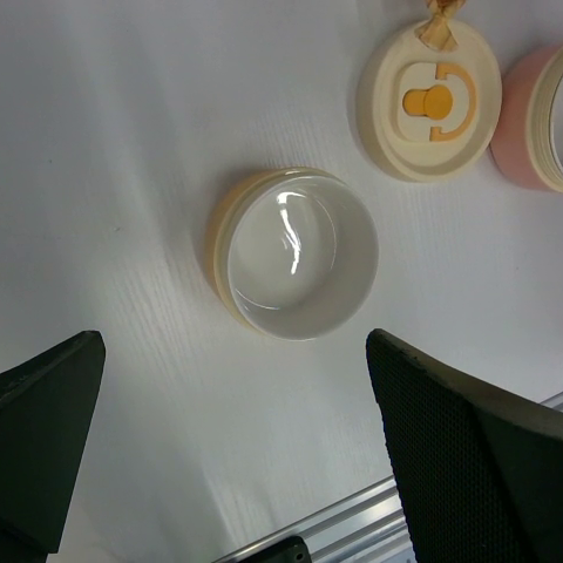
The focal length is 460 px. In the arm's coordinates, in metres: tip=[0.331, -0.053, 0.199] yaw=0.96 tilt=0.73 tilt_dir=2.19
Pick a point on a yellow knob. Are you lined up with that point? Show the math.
Yellow knob: at (434, 102)
Spot straight below the gripper: (160, 262)
Error right in the picture ≈ 0.204 m
Error up in the picture ≈ 0.112 m
Picture right, in the arm's axes = (cos(yaw), sin(yaw)) = (cos(0.96), sin(0.96)) = (0.574, 0.819)
Picture up, in the arm's axes = (-sin(yaw), cos(yaw)) = (-0.819, 0.574)
Move = error right · picture right + error up · picture up = 0.204 · (0.574, 0.819) + 0.112 · (-0.819, 0.574) = (0.025, 0.231) m
Goal = tip + move = (0.331, -0.053) + (0.025, 0.231) = (0.356, 0.178) m
Length of the move = √(0.025² + 0.231²) = 0.232 m
Lined up (within 0.02 m)? 0.232 ≥ 0.02, so no
